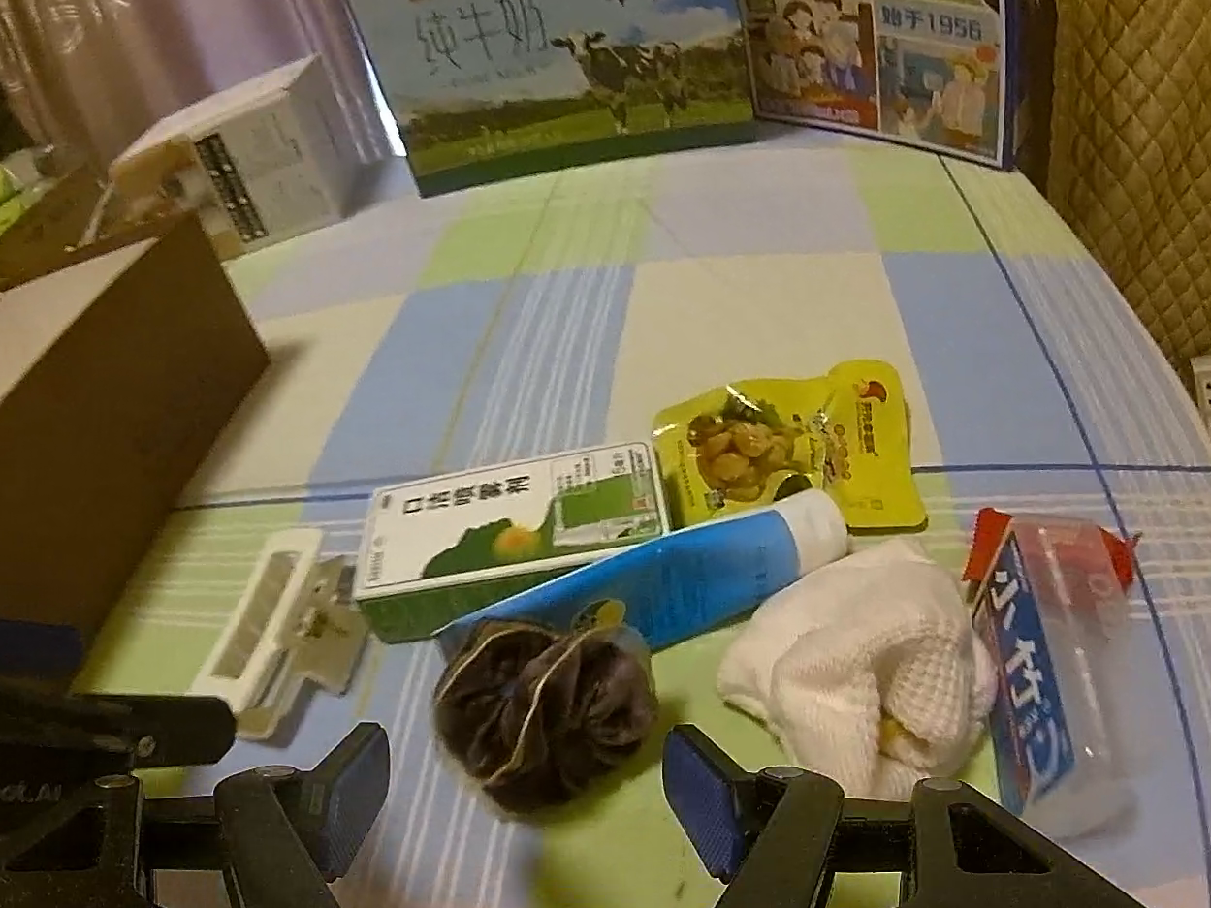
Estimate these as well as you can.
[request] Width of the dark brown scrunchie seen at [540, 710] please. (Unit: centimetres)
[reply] 6.4 centimetres.
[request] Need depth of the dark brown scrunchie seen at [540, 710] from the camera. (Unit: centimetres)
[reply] 19.0 centimetres.
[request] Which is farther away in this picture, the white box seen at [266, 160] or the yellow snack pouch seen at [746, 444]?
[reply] The white box.
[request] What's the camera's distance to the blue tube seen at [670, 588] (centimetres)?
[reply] 22.9 centimetres.
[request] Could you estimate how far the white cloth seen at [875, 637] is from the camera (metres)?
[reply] 0.163 metres.
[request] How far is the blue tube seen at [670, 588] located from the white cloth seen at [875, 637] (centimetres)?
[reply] 7.8 centimetres.
